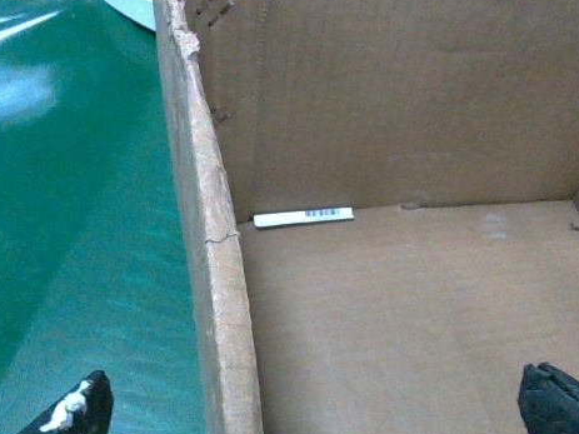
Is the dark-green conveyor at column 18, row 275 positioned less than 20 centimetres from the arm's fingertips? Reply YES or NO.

NO

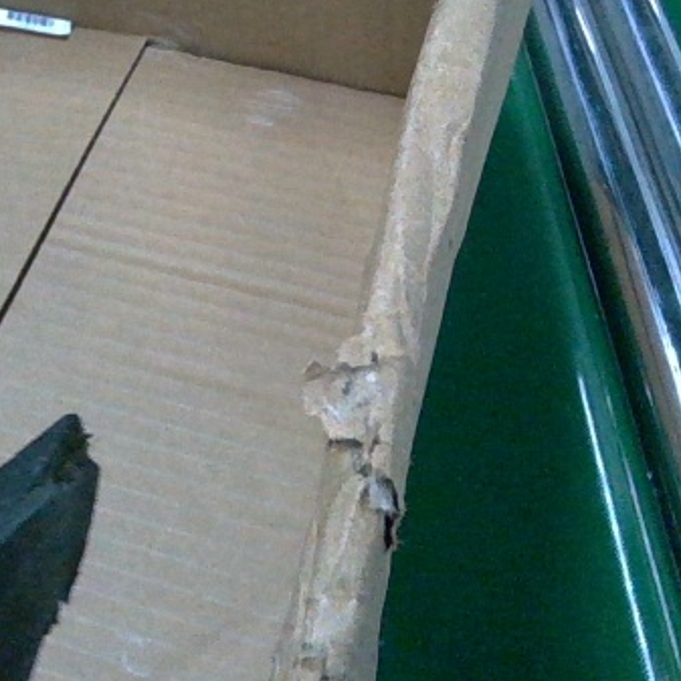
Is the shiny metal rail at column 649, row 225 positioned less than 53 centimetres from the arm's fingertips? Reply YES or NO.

YES

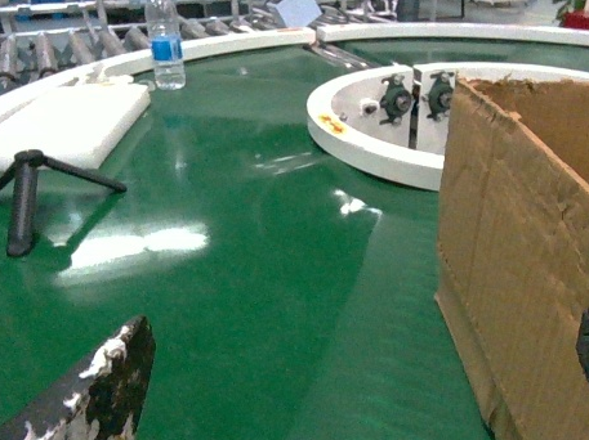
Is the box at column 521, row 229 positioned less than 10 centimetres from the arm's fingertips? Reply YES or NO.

NO

